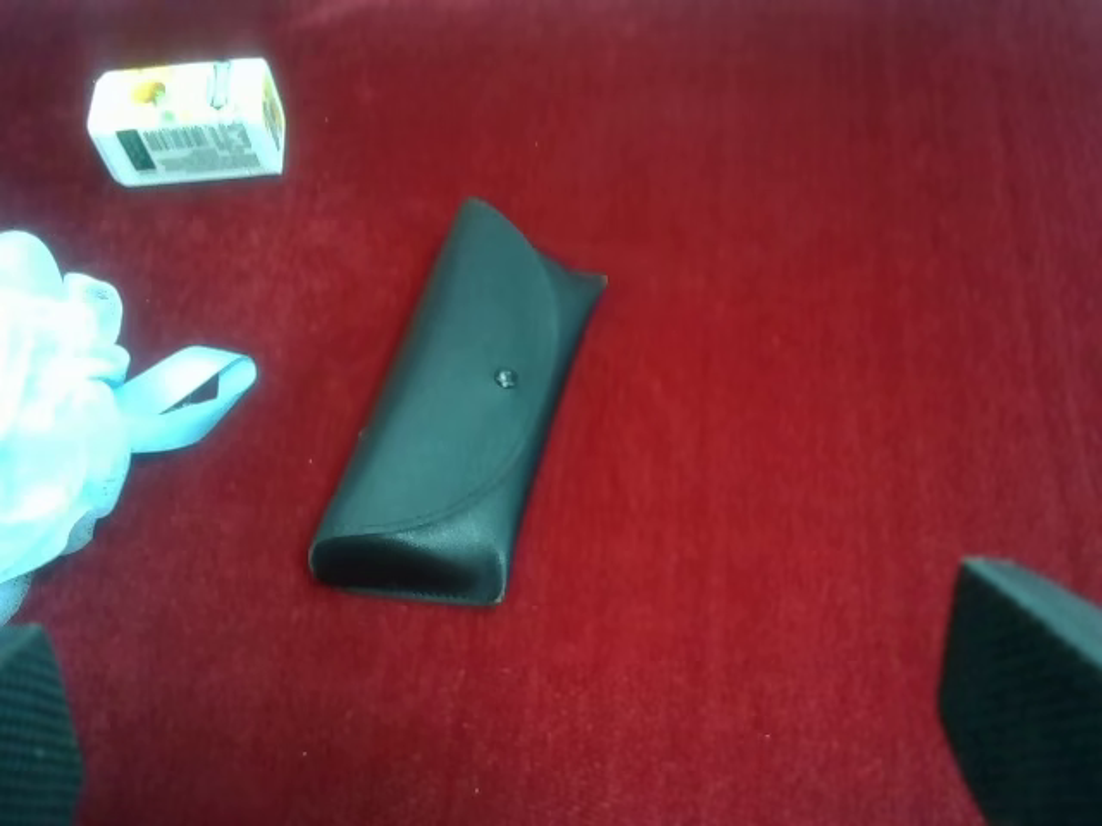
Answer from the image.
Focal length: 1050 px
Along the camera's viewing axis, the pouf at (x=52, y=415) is 13.7 inches out.
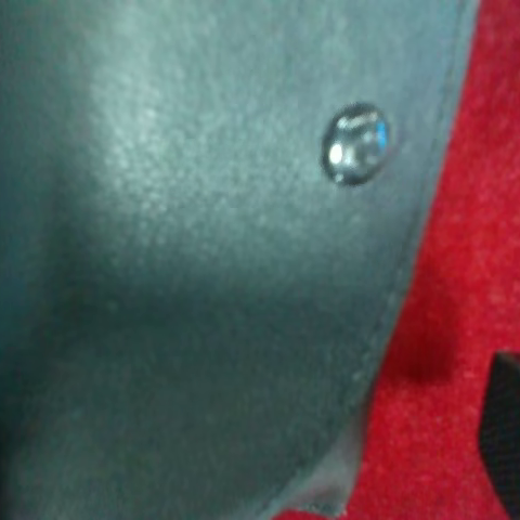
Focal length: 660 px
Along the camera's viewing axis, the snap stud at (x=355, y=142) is 3.2 inches out.
